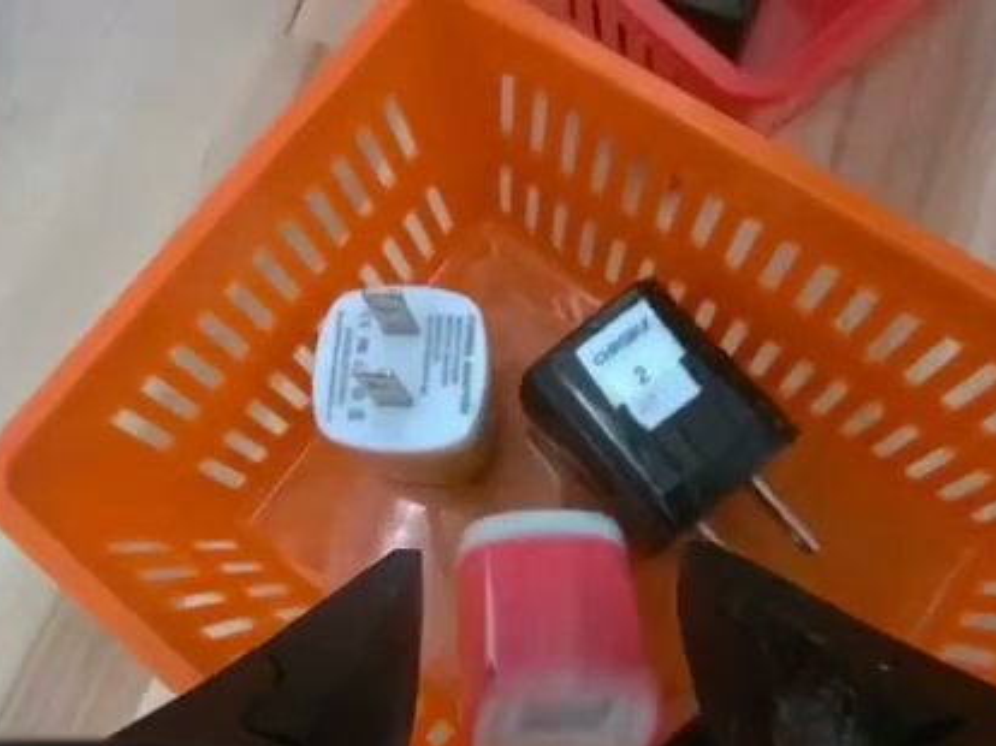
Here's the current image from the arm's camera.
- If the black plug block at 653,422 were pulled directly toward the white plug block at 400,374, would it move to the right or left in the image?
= left
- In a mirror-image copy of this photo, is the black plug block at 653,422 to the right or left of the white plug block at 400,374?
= left
